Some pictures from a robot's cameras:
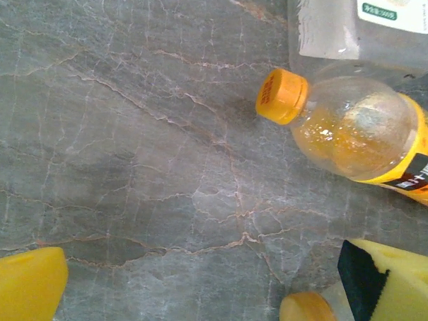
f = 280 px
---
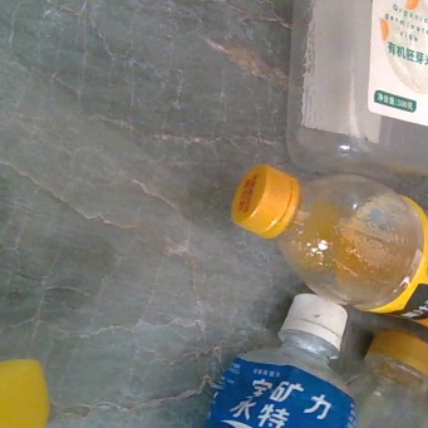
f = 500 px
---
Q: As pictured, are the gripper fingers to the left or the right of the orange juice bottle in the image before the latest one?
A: left
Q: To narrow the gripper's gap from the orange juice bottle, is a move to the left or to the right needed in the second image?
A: right
